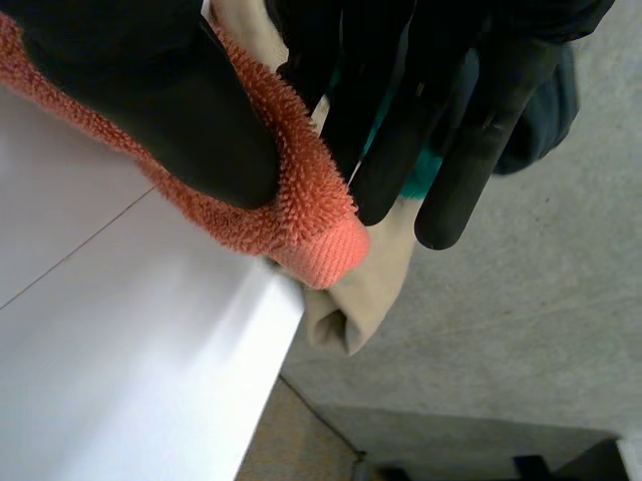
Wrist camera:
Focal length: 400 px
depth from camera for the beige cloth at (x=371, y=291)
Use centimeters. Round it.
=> Estimated at 26cm.
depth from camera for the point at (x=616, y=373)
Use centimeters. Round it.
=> Estimated at 86cm.
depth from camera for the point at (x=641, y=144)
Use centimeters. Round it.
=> Estimated at 59cm.
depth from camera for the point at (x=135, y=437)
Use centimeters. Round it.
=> Estimated at 16cm.
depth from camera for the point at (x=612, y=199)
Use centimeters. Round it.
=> Estimated at 65cm.
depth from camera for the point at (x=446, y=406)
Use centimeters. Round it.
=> Estimated at 110cm.
